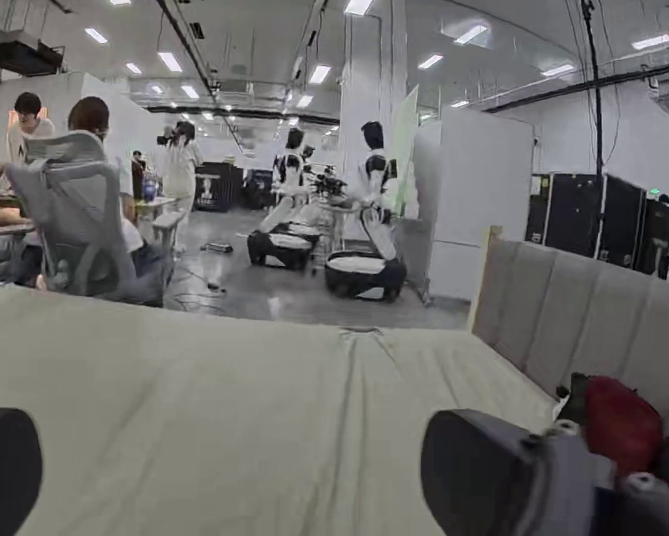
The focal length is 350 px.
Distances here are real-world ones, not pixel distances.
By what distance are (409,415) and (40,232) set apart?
4.435ft

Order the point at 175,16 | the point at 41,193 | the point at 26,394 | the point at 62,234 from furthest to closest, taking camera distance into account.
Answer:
the point at 175,16, the point at 62,234, the point at 41,193, the point at 26,394

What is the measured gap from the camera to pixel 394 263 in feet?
10.036

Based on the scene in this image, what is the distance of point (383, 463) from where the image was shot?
546 millimetres

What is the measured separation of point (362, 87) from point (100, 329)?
5923mm

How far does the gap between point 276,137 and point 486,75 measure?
5.254 metres

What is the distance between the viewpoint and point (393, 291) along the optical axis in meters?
3.042

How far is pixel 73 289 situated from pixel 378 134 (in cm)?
267.3

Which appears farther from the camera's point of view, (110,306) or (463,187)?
(463,187)

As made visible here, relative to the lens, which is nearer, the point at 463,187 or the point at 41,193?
the point at 41,193

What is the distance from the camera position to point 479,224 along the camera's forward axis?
311.1cm

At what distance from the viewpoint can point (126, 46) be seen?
222.76 inches

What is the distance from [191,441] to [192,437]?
0.011m

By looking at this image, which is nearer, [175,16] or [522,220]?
[522,220]

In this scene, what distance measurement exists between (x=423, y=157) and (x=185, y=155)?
2.505 m

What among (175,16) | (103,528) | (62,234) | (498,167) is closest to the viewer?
(103,528)

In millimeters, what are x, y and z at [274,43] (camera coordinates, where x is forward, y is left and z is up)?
(6928, 1120, 5158)

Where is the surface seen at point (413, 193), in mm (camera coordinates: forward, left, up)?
(3612, -856, 756)

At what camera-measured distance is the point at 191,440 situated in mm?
505

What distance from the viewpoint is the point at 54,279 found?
973mm

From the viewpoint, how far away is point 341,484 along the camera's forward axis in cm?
48.6

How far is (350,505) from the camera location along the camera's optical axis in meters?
0.444

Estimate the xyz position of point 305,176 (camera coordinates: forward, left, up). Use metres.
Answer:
(3.712, 0.295, 0.992)
